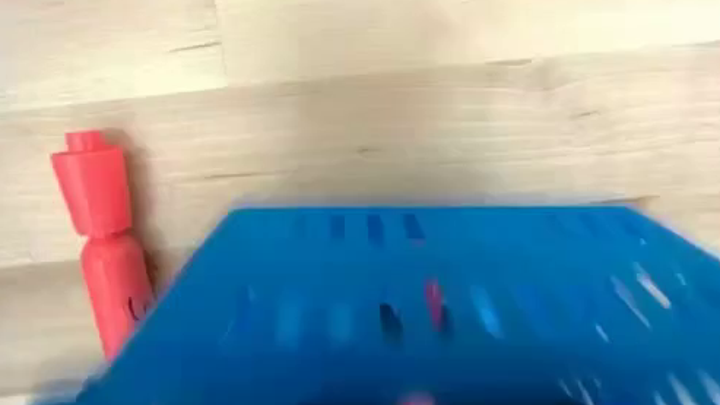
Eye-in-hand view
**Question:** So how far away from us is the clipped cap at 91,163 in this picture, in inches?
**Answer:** 5 inches.

